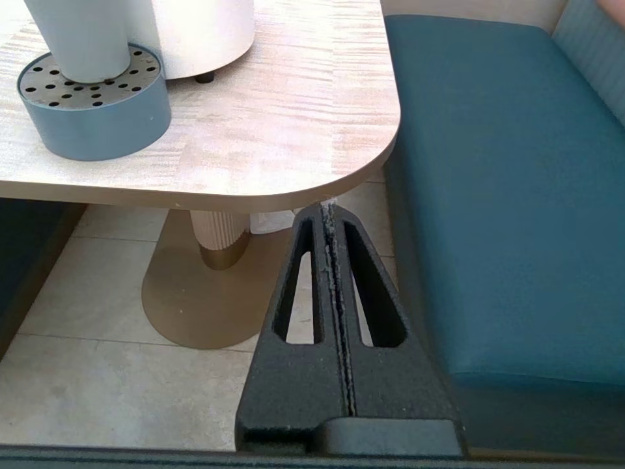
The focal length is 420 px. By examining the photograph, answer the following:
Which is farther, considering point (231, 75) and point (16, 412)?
point (16, 412)

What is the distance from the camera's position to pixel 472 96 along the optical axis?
1048mm

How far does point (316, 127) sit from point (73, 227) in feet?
3.616

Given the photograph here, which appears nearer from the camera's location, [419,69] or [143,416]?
[143,416]

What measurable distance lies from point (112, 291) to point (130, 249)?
0.490 feet

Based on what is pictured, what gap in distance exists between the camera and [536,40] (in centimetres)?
127.0

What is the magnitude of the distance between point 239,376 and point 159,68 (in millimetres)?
795

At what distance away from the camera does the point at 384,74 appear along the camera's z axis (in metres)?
0.480

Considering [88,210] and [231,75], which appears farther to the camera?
[88,210]

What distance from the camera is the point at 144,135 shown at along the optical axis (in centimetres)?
36.5

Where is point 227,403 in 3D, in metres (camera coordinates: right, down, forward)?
(-0.197, 0.386, 0.953)

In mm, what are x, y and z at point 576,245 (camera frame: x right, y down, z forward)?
(446, 18, 744)

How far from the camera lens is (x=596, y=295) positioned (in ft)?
2.218

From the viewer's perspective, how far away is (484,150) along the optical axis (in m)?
0.906

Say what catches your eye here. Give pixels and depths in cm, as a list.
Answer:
- cup [82, 33]: 32.1 cm

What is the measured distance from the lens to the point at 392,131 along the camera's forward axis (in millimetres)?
409

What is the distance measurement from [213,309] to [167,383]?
218 mm

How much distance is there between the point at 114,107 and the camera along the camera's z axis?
0.332 metres
